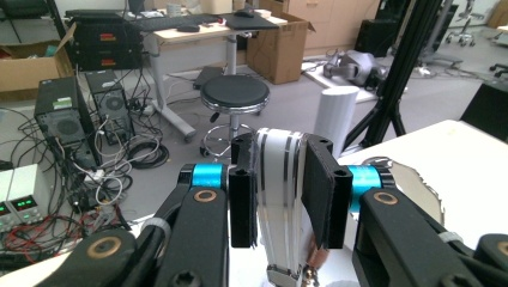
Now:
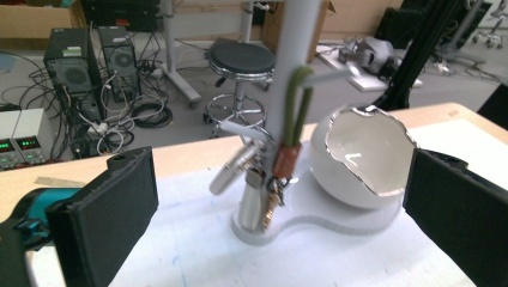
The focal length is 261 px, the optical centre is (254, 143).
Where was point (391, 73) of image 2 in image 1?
[376, 83]
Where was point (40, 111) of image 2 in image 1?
[33, 168]
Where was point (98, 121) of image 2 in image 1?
[94, 168]
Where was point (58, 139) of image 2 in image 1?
[54, 193]
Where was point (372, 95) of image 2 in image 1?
[362, 106]
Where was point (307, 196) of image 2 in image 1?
[333, 258]
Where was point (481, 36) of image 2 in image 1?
[453, 36]
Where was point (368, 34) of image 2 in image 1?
[348, 46]
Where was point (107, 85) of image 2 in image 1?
[100, 131]
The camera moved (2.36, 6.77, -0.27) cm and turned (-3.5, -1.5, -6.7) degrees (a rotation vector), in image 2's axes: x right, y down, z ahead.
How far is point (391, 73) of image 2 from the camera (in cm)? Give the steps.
Same point in image 1: (376, 83)
Lens distortion: small
Without the rotation = (376, 83) rotated by (3.5, 1.5, 6.7) degrees = (394, 81)
Disparity in y = 81 − 73 = 8 px, too small to triangulate
Estimated depth ≈ 218.4 cm
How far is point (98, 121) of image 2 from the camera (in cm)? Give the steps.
Same point in image 1: (94, 168)
Lens distortion: small
Without the rotation = (94, 168) rotated by (3.5, 1.5, 6.7) degrees = (103, 134)
Disparity in y = 134 − 121 = 13 px
Pixels from centre = 134 − 143 = -9 px
Depth = (focal length × move down − pixels from centre × move ahead) / disparity = (261 × 6.77 − (-9) × (-0.27)) / 13 = (1766.97 − 2.43) / 13 = 1764.54 / 13 = 135.7 cm
